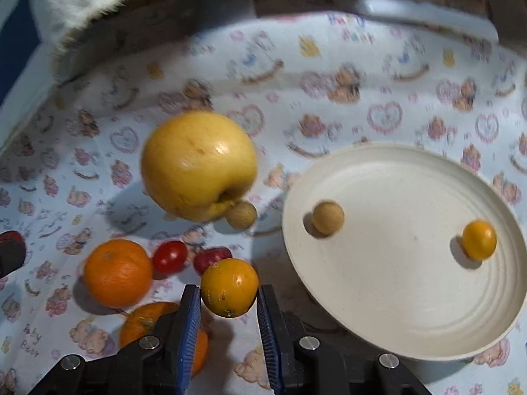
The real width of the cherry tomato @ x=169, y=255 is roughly 24 mm.
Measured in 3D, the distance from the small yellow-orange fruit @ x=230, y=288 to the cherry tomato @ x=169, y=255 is 82 mm.
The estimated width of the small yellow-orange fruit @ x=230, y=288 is 27 mm.
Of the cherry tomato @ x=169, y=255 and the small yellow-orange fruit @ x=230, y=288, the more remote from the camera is the cherry tomato.
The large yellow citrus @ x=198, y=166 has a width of 87 mm.
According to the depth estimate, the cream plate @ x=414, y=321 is 118 mm from the camera.
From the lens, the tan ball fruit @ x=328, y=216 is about 170 mm away.
